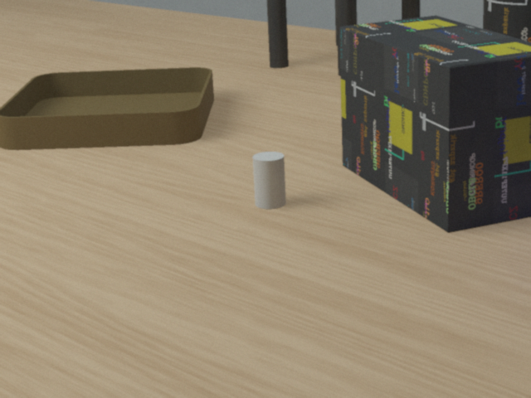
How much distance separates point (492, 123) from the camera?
0.52 meters

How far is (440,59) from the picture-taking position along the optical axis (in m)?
0.52

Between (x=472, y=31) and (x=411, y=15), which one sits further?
(x=411, y=15)

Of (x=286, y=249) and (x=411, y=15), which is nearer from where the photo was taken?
(x=286, y=249)

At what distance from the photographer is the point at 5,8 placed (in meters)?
1.30

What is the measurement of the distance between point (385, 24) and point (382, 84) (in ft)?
0.18

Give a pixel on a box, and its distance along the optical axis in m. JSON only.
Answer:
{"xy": [439, 118], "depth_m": 0.521}

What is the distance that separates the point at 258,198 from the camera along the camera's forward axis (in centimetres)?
57.9

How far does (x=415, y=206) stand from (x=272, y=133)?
0.18 m

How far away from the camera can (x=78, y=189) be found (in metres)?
0.63

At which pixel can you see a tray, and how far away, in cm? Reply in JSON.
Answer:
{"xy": [109, 99], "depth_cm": 81.9}

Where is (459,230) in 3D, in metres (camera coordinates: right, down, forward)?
(0.097, 0.016, 0.535)

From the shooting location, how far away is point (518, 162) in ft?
1.75

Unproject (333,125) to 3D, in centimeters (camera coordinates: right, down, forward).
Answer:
(4.7, -5.0, 73.1)

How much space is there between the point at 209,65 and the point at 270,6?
0.08 meters

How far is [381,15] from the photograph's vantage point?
317.6 centimetres

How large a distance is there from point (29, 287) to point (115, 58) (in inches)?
20.43

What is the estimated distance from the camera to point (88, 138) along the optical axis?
705mm

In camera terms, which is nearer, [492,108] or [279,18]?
[492,108]
